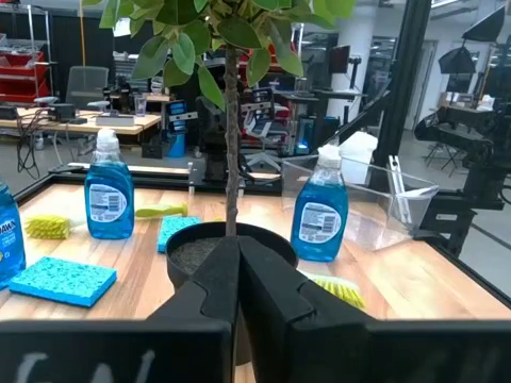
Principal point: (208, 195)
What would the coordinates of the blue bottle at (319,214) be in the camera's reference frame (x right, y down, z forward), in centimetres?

(15.6, 2.7, 48.0)

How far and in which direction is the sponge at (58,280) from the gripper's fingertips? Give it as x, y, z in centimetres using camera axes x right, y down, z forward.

(-18.3, 7.9, 28.6)

